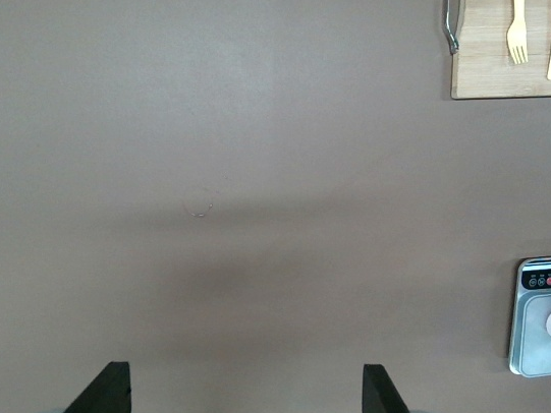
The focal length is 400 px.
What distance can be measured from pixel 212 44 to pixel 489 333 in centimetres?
62.0

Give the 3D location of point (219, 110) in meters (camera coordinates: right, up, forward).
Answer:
(-0.076, 0.130, 0.540)

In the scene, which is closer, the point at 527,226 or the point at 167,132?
the point at 167,132

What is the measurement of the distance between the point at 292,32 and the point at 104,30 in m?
0.242

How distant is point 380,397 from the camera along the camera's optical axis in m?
0.121

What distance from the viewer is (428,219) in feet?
1.956

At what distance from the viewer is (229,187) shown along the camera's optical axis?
561 mm

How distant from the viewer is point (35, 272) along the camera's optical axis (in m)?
0.556

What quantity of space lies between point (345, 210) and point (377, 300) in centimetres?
15.6

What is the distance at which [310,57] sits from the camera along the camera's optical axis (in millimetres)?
538

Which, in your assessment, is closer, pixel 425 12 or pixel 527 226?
pixel 425 12

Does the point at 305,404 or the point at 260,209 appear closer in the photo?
the point at 260,209

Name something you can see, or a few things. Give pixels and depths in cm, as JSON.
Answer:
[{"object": "scale plate", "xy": [540, 321], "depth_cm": 61.2}]

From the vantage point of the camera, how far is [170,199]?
556 millimetres

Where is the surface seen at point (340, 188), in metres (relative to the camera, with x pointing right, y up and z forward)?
(0.094, 0.025, 0.575)

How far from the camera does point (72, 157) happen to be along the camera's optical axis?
0.533 m

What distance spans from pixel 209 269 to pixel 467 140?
0.423m

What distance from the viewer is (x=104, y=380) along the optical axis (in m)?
0.128
